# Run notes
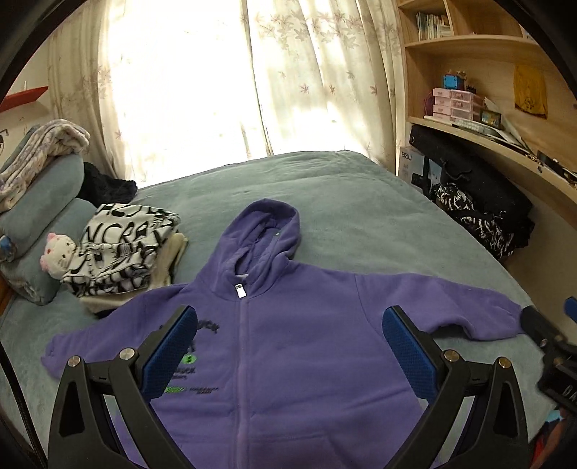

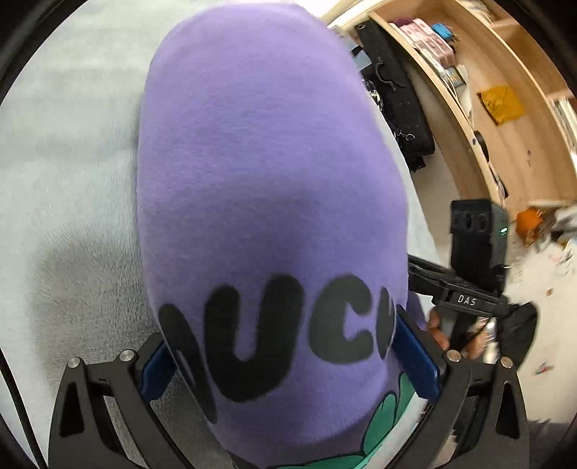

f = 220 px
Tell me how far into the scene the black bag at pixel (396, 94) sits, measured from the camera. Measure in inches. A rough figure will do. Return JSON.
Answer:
{"estimate_in": 26}
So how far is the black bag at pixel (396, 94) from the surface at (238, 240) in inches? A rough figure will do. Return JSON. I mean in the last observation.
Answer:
{"estimate_in": 38}
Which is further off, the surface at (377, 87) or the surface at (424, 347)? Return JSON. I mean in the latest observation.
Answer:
{"estimate": "surface at (377, 87)"}
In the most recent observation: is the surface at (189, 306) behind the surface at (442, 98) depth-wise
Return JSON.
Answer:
{"estimate": false}
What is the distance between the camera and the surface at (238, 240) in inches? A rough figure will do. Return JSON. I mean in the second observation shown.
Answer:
{"estimate_in": 3}
